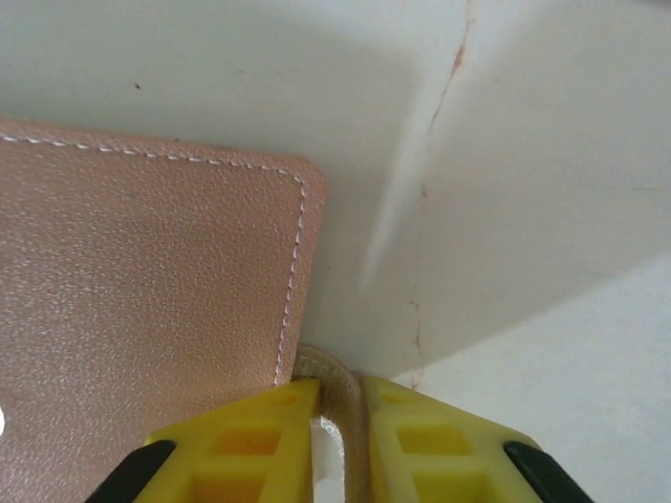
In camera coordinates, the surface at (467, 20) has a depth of 6.4 cm.
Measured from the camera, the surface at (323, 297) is 8.3 cm away.
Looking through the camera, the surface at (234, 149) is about 6.8 cm away.
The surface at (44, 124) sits 6.3 cm from the camera.
